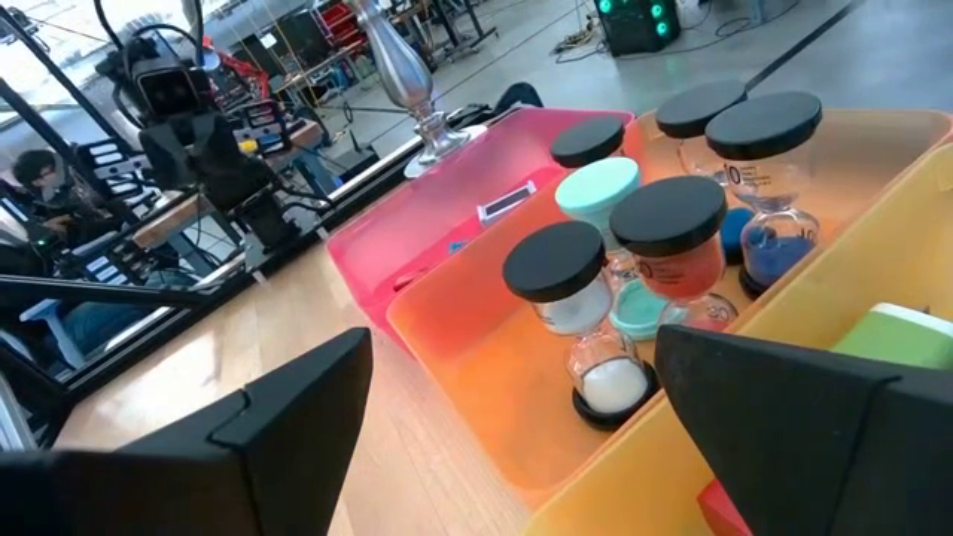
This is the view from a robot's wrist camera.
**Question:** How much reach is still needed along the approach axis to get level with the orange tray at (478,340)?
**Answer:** 0.211 metres

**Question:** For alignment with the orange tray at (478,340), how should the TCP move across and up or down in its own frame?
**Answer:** left 0.008 metres, then down 0.115 metres

